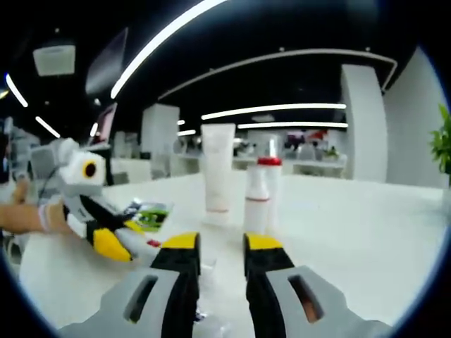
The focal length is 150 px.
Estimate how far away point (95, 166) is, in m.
0.165
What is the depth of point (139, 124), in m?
4.304
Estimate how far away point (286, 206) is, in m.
0.370
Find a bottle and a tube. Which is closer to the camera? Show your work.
Bottle: at (257, 193), depth ≈ 17.3 cm
Tube: at (218, 136), depth ≈ 25.6 cm
Comparison: 17.3 < 25.6
Closer to the camera: bottle
